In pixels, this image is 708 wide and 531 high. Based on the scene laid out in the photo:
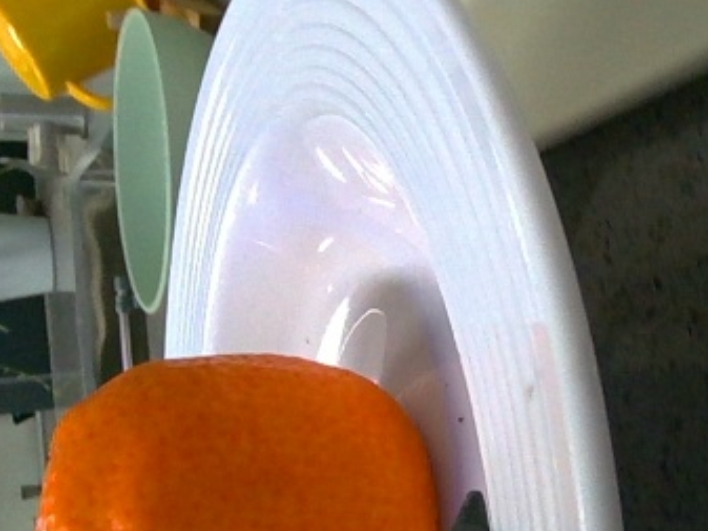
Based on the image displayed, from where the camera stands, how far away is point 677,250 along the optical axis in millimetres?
163

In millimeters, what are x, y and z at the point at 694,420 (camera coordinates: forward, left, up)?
(160, -68, -31)

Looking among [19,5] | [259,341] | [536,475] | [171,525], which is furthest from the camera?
[19,5]

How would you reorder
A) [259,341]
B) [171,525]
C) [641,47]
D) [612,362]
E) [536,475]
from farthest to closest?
[259,341]
[612,362]
[641,47]
[171,525]
[536,475]

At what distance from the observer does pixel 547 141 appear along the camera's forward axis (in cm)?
19.0

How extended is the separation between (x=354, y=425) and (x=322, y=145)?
0.055 meters

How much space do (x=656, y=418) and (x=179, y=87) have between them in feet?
0.774

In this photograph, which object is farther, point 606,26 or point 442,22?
point 606,26

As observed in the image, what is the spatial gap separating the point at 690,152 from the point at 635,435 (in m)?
0.061

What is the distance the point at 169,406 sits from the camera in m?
0.137

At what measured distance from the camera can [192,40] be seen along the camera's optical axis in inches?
14.08

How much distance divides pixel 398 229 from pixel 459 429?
41 mm

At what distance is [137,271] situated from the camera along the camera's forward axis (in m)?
0.409

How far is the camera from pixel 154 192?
0.416 m

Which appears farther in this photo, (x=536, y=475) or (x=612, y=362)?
(x=612, y=362)

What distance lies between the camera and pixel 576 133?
0.182m

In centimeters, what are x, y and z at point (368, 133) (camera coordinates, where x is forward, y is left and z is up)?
(13.4, -0.3, 2.1)

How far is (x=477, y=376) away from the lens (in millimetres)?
87

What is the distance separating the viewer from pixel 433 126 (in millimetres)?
92

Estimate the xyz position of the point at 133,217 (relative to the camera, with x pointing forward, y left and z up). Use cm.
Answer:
(42.5, 10.7, 2.3)

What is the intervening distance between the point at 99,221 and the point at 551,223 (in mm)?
1180

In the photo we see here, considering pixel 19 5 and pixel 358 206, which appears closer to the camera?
pixel 358 206

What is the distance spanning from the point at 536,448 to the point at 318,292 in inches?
5.04
